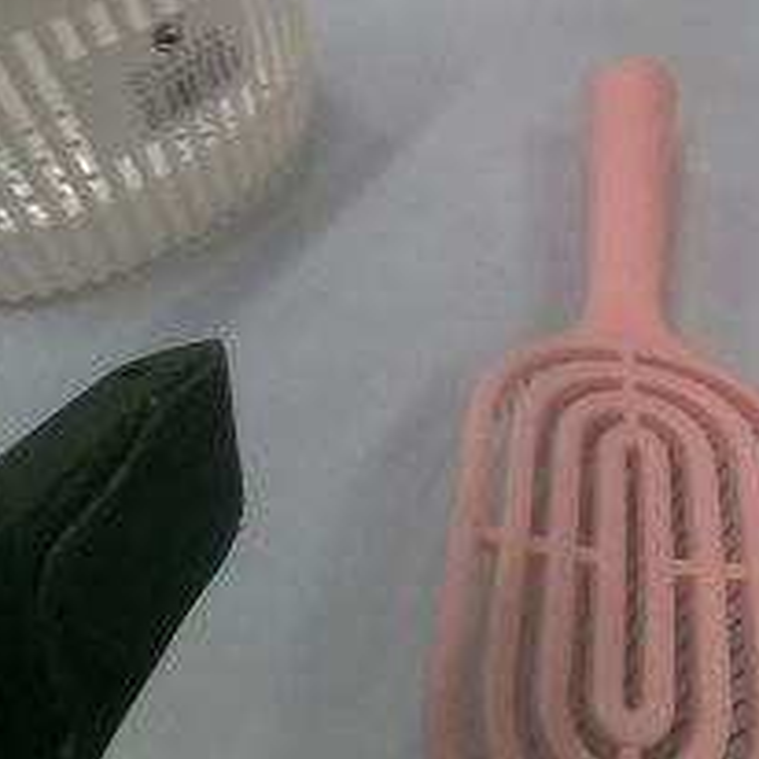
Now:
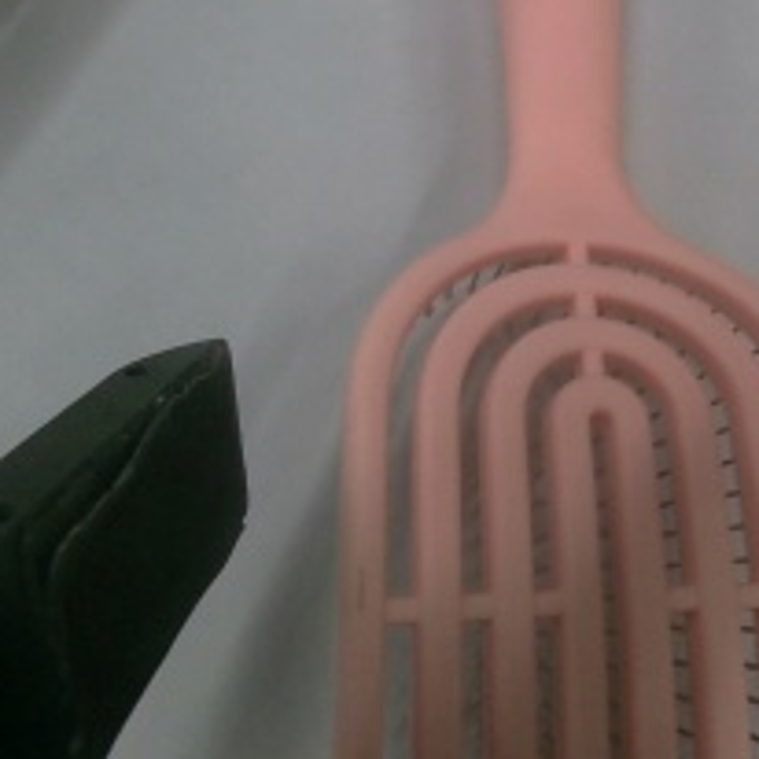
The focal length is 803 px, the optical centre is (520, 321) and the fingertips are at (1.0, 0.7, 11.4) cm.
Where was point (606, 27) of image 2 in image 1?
[657, 225]
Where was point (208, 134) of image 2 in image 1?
[383, 292]
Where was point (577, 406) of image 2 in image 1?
[617, 441]
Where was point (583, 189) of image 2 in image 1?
[634, 320]
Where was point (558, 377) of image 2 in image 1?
[605, 424]
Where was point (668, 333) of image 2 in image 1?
[686, 406]
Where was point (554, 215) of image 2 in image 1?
[612, 333]
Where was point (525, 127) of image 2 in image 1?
[596, 281]
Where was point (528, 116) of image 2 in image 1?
[599, 275]
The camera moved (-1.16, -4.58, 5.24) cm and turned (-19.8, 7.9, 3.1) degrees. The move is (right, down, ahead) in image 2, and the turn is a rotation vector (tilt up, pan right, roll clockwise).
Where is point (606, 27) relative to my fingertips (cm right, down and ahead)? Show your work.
Match in image 1: (657, 225)
Lens distortion: small
Corrected for the turn = (657, 225) rotated by (19.8, -7.9, -3.1) degrees = (539, -83)
Shift in y = -83 - 27 = -110 px
Pixels from centre = -83 - 321 = -404 px
Depth = (focal length * move down - pixels from centre * move ahead) / shift = (803 * (-4.58) - (-404) * 5.24) / (-110) = (-3677.74 - (-2116.96)) / (-110) = -1560.78 / (-110) = 14.2 cm
Right of the camera = (x - centre x) * depth / focal length = (606 - 520) * 14.2 / 803 = 1.5 cm
Down from the camera = (y - centre y) * depth / focal length = (27 - 321) * 14.2 / 803 = -5.2 cm
Offset = (right, down, depth) - fingertips = (1.5, -5.2, 14.2) - (1.0, 0.7, 11.4) = (0.5, -5.9, 2.8) cm
Between the fingers? no
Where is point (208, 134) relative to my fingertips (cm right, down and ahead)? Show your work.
Match in image 1: (383, 292)
Lens distortion: small
Corrected for the turn = (383, 292) rotated by (19.8, -7.9, -3.1) degrees = (239, 4)
Shift in y = 4 - 134 = -130 px
Pixels from centre = 4 - 321 = -317 px
Depth = (focal length * move down - pixels from centre * move ahead) / shift = (803 * (-4.58) - (-317) * 5.24) / (-130) = (-3677.74 - (-1661.08)) / (-130) = -2016.66 / (-130) = 15.5 cm
Right of the camera = (x - centre x) * depth / focal length = (208 - 520) * 15.5 / 803 = -6.0 cm
Down from the camera = (y - centre y) * depth / focal length = (134 - 321) * 15.5 / 803 = -3.6 cm
Offset = (right, down, depth) - fingertips = (-6.0, -3.6, 15.5) - (1.0, 0.7, 11.4) = (-7.0, -4.3, 4.1) cm
Between the fingers? no
